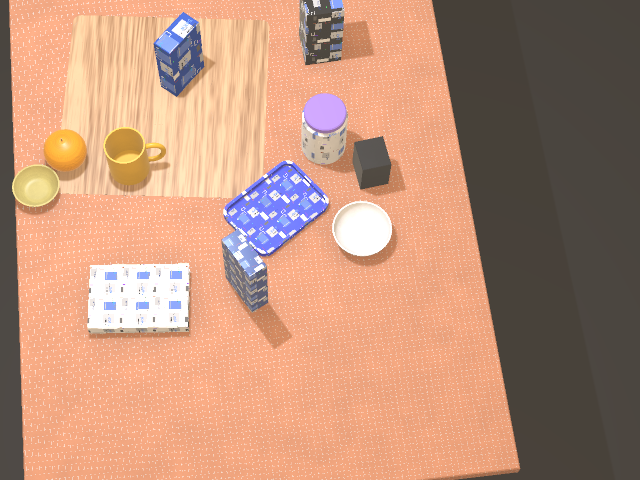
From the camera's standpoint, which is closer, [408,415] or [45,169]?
[408,415]

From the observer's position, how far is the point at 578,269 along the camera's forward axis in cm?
331.0

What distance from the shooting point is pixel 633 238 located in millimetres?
3350

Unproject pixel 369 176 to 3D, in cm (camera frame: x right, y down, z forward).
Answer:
(9.5, -12.2, 245.5)

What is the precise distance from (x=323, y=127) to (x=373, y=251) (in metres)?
0.254

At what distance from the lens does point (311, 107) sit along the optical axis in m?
2.411

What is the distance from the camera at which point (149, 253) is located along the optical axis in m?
2.436

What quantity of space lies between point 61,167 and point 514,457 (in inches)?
39.75

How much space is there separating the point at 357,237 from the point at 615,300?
3.552 feet

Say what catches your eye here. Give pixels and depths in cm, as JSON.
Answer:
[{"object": "bowl", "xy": [362, 228], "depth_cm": 246.3}]

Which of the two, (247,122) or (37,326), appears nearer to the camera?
(37,326)

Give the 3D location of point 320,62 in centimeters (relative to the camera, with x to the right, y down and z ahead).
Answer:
(0.1, -36.2, 261.1)

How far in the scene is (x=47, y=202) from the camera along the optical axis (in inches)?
96.26

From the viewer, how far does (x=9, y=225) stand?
10.901 feet

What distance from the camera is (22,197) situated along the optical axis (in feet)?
8.088

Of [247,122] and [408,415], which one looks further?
[247,122]

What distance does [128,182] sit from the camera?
8.141ft

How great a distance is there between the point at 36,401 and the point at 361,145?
76.9 cm
